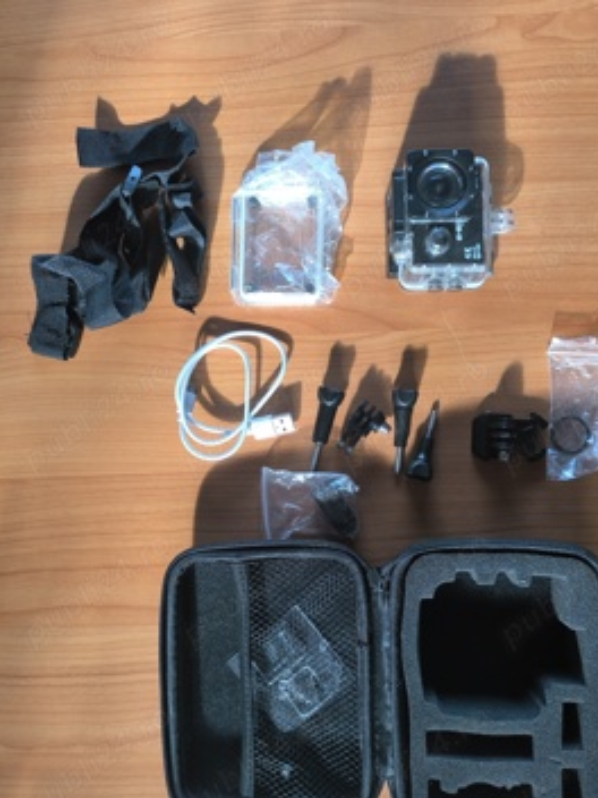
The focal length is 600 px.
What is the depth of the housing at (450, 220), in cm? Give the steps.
Edge pixels: (449, 149), (449, 290)
Actual size: about 8.0 cm
Size in the image = 290 - 149 = 141 px
Depth = focal length * actual size / size in the image = 600 * 8.0 / 141 = 34.0 cm
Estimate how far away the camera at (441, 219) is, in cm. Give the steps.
Edge pixels: (449, 149), (449, 291)
Actual size: about 8.0 cm
Size in the image = 291 - 149 = 142 px
Depth = focal length * actual size / size in the image = 600 * 8.0 / 142 = 33.8 cm
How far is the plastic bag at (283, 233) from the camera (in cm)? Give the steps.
Edge pixels: (300, 142), (299, 306)
Actual size: about 9.5 cm
Size in the image = sqrt((300 - 299)^2 + (306 - 142)^2) = 164 px
Depth = focal length * actual size / size in the image = 600 * 9.5 / 164 = 34.8 cm
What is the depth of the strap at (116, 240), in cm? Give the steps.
Edge pixels: (78, 128), (76, 353)
Actual size: about 13.1 cm
Size in the image = sqrt((78 - 76)^2 + (353 - 128)^2) = 225 px
Depth = focal length * actual size / size in the image = 600 * 13.1 / 225 = 34.9 cm
